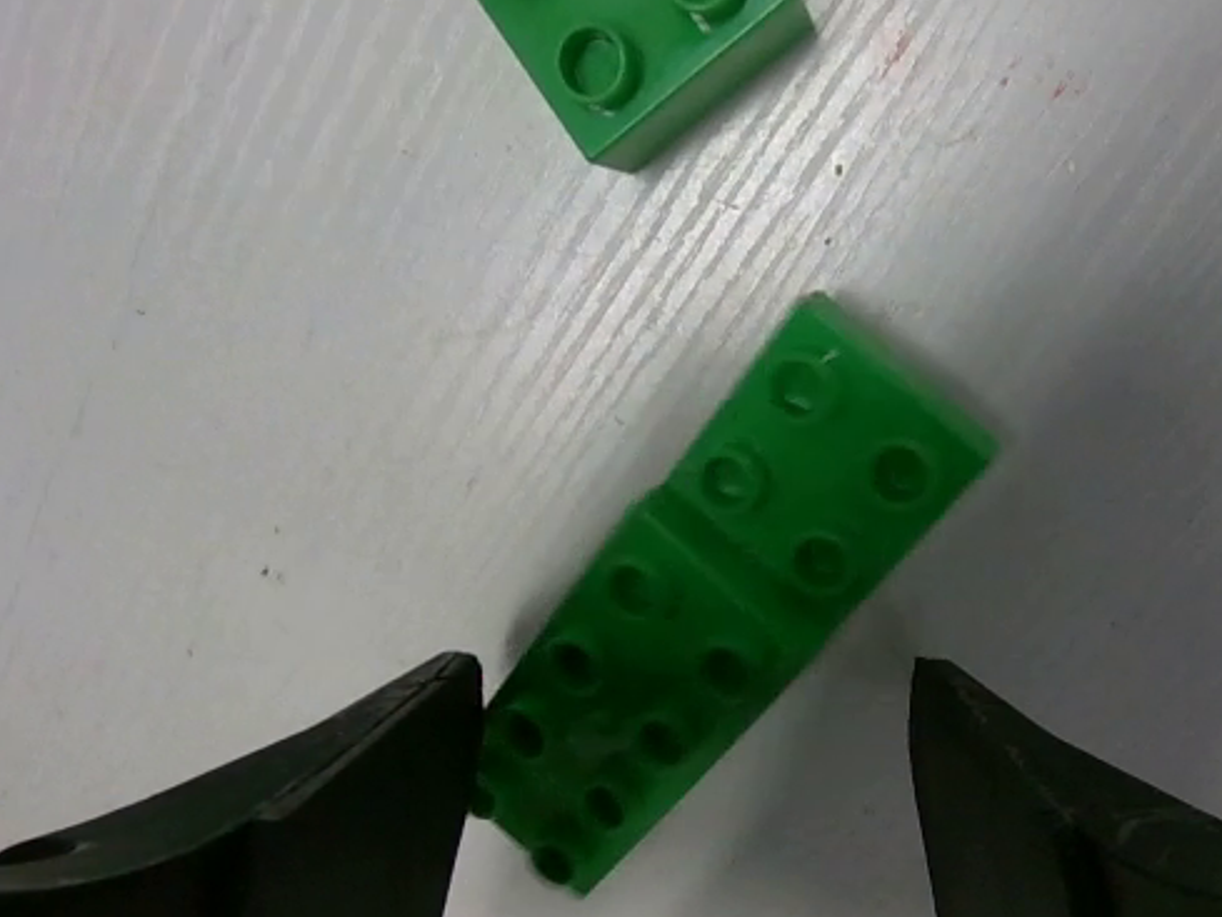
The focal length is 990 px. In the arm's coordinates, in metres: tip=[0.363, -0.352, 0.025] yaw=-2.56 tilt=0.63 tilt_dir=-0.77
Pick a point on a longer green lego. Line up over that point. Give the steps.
Longer green lego: at (830, 460)
Going straight down, the gripper lands at: (690, 679)
Error right in the picture ≈ 0.021 m
Error up in the picture ≈ 0.036 m
Picture right, in the arm's axes = (cos(yaw), sin(yaw)) = (cos(-2.56), sin(-2.56)) = (-0.836, -0.549)
Picture up, in the arm's axes = (-sin(yaw), cos(yaw)) = (0.549, -0.836)
Move = error right × picture right + error up × picture up = 0.021 × (-0.836, -0.549) + 0.036 × (0.549, -0.836) = (0.002, -0.042) m
Goal = tip + move = (0.363, -0.352) + (0.002, -0.042) = (0.365, -0.394) m
Distance to move = √(0.002² + (-0.042)²) = 0.042 m
Lined up already (within 0.02 m)? 0.042 ≥ 0.02, so no
